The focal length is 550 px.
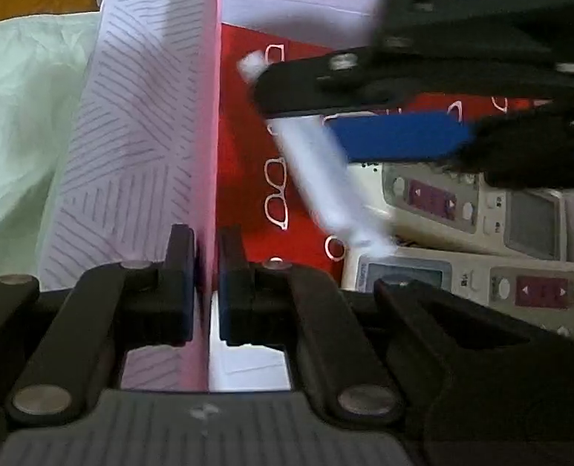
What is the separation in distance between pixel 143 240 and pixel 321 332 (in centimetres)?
16.3

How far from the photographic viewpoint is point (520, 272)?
22.8 centimetres

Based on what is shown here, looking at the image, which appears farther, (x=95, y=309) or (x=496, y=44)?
(x=496, y=44)

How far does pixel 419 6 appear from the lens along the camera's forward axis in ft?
0.37

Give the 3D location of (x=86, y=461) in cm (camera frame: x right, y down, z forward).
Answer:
(-2.0, 2.6, 5.4)

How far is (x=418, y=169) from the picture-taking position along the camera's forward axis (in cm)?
25.3

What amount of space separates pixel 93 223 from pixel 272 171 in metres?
0.08

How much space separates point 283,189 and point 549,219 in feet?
0.48

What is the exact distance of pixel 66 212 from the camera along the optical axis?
0.752 ft

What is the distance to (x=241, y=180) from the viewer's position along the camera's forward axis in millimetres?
231

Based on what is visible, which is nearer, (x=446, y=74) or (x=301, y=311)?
(x=301, y=311)

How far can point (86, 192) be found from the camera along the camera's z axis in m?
0.23

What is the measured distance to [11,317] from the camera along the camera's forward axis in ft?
0.26

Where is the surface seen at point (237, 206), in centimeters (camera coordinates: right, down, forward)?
(-2.0, -1.1, 22.6)

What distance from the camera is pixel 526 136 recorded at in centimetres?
16.4

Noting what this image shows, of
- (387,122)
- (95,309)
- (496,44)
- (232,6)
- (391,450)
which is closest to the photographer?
(391,450)

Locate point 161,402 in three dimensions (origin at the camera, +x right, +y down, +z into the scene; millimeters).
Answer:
(-15, 22, 66)

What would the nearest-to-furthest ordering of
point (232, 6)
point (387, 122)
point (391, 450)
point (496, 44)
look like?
point (391, 450) < point (496, 44) < point (387, 122) < point (232, 6)

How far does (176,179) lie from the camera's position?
24.9cm

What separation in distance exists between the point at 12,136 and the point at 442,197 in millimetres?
523

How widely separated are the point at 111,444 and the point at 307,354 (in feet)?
0.11

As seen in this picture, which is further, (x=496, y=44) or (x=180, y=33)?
(x=180, y=33)

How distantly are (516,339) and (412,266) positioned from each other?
0.15 m
